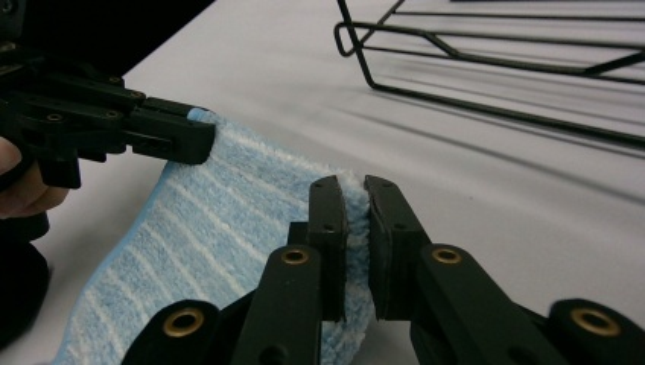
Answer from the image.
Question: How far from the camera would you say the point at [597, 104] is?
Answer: 158 mm

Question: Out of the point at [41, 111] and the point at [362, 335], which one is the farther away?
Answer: the point at [41, 111]

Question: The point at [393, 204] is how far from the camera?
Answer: 90 mm

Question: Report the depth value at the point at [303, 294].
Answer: 58 mm

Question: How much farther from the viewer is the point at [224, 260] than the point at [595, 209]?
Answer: 32 mm

